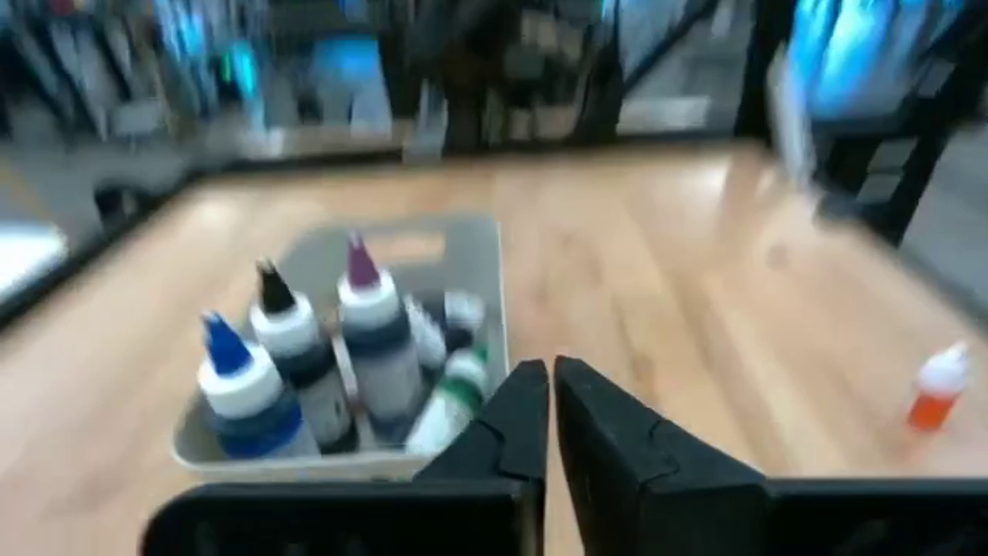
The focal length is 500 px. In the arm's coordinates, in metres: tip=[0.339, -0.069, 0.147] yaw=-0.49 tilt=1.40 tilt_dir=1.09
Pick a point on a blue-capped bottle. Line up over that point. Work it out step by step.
Blue-capped bottle: at (258, 427)
Where the gripper would land: below the image
Gap right in the image ≈ -0.109 m
Gap up in the image ≈ 0.058 m
Image right, in the arm's axes = (cos(yaw), sin(yaw)) = (cos(-0.49), sin(-0.49)) = (0.882, -0.471)
Image up, in the arm's axes = (-sin(yaw), cos(yaw)) = (0.471, 0.882)
Move = gap right · image right + gap up · image up = -0.109 · (0.882, -0.471) + 0.058 · (0.471, 0.882) = (-0.069, 0.102) m
Target = tip + move = (0.339, -0.069) + (-0.069, 0.102) = (0.270, 0.033) m
Length of the move = √((-0.069)² + 0.102²) = 0.123 m
Lined up to begin with (within 0.02 m)? 0.123 ≥ 0.02, so no
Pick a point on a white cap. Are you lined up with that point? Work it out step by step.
White cap: at (241, 393)
Where the gripper would land: below the image
Gap right in the image ≈ -0.112 m
Gap up in the image ≈ 0.058 m
Image right, in the arm's axes = (cos(yaw), sin(yaw)) = (cos(-0.49), sin(-0.49)) = (0.882, -0.471)
Image up, in the arm's axes = (-sin(yaw), cos(yaw)) = (0.471, 0.882)
Move = gap right · image right + gap up · image up = -0.112 · (0.882, -0.471) + 0.058 · (0.471, 0.882) = (-0.071, 0.104) m
Target = tip + move = (0.339, -0.069) + (-0.071, 0.104) = (0.268, 0.035) m
Length of the move = √((-0.071)² + 0.104²) = 0.126 m
Lined up (within 0.02 m)? 0.126 ≥ 0.02, so no
